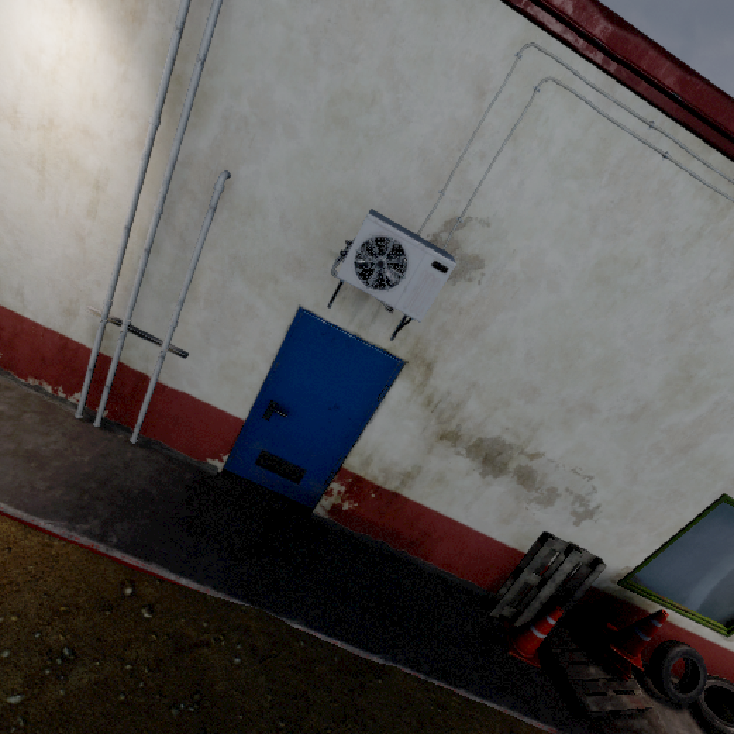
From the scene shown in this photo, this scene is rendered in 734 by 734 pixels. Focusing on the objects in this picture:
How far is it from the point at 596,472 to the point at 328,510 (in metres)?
2.93

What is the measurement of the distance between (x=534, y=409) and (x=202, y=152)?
373 centimetres

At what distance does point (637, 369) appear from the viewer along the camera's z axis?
420 cm

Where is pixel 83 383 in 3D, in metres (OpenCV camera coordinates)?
(-2.86, 0.18, 4.52)

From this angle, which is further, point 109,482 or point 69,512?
point 109,482

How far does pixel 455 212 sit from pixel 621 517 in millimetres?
3750

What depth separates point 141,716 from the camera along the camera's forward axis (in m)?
2.87

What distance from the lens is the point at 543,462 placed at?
4.67 meters

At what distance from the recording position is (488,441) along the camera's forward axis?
4.61m

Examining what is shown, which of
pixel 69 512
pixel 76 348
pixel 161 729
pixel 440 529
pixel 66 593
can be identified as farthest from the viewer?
pixel 440 529

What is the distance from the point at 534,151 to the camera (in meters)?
3.57

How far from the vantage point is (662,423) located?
4.40 metres

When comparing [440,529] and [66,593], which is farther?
[440,529]

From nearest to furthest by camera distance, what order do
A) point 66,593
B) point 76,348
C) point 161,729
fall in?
point 161,729 < point 66,593 < point 76,348

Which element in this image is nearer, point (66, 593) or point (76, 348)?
point (66, 593)

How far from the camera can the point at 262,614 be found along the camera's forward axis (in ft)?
12.5

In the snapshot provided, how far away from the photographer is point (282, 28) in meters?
3.37

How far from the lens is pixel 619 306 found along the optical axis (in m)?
3.98

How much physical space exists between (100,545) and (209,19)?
13.4 ft

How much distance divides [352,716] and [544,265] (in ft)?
13.3

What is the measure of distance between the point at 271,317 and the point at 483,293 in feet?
6.37

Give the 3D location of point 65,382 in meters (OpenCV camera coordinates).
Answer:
(-3.14, 0.17, 4.66)

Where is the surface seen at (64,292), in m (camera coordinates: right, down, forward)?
(-2.85, -0.69, 4.27)
